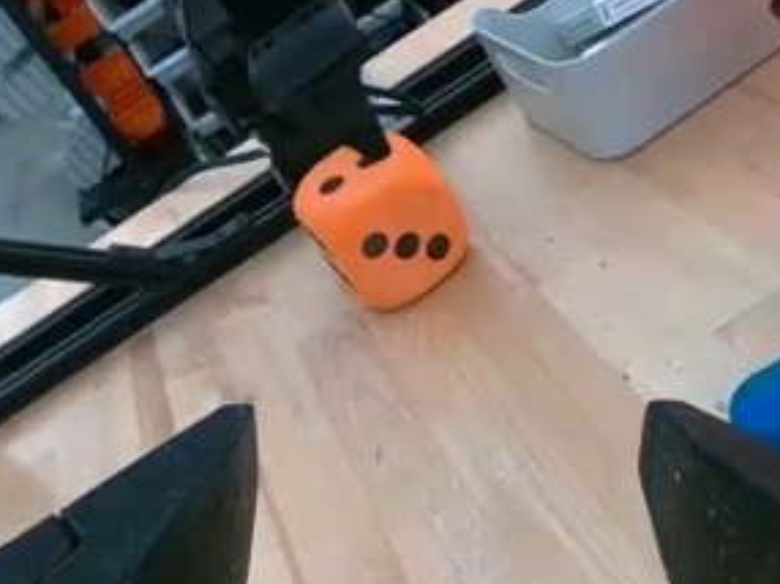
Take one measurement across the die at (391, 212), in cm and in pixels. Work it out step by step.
Actual size ≈ 8.4 cm
Edges: (328, 260), (442, 175)
Size in pixels = √((442 - 328)² + (260 - 175)²) = 142 px
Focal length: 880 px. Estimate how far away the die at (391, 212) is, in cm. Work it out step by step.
Depth = focal length × actual size / size in pixels = 880 × 8.4 / 142 = 52.1 cm
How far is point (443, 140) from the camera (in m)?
0.668
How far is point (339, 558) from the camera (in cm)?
43.5
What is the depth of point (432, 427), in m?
0.468
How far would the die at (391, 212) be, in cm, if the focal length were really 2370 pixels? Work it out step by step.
Depth = focal length × actual size / size in pixels = 2370 × 8.4 / 142 = 140.2 cm
